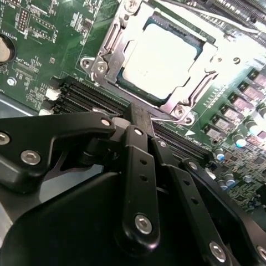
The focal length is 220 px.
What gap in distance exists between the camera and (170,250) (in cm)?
6.8

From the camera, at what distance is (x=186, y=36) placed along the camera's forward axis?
5.83 inches

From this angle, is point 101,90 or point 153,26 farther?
point 101,90

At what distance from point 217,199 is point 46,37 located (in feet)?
0.516

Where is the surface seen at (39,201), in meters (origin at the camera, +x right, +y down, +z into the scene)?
(-0.030, 0.022, 0.069)

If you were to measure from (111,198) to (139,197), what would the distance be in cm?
1.1

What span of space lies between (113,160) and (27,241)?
6.1 cm

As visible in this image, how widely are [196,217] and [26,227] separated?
2.11 inches

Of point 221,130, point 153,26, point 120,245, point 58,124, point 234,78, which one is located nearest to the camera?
point 120,245

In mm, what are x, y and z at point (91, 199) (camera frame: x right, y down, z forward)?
(-14, 22, 71)

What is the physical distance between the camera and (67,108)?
0.185m

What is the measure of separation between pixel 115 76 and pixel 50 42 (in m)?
0.056

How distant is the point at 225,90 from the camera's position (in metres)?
0.169

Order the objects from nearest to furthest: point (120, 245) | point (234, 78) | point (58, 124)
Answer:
point (120, 245) < point (58, 124) < point (234, 78)

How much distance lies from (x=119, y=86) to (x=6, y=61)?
93mm

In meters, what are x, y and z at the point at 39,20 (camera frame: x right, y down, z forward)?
(-0.068, -0.082, 0.155)

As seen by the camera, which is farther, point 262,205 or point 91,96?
point 262,205

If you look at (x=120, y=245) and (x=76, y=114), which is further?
(x=76, y=114)

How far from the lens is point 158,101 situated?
17.5 centimetres

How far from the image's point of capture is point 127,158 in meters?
0.091

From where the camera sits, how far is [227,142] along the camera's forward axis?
0.193 metres

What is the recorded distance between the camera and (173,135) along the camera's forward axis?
0.192 metres

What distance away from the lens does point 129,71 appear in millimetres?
161
